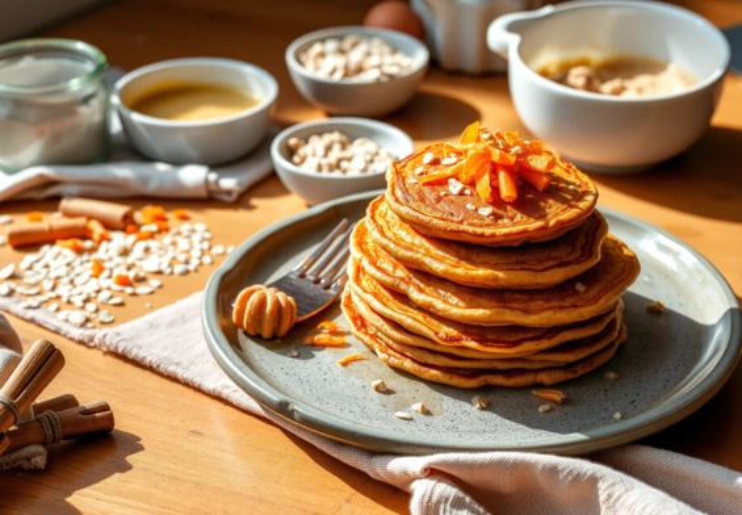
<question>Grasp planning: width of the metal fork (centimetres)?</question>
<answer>2.6</answer>
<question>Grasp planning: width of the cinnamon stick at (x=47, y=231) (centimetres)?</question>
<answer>1.3</answer>
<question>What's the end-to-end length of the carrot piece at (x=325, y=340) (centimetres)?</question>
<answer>2.1</answer>
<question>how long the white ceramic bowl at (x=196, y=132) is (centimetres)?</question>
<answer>9.3</answer>
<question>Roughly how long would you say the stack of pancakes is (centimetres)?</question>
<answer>12.7</answer>
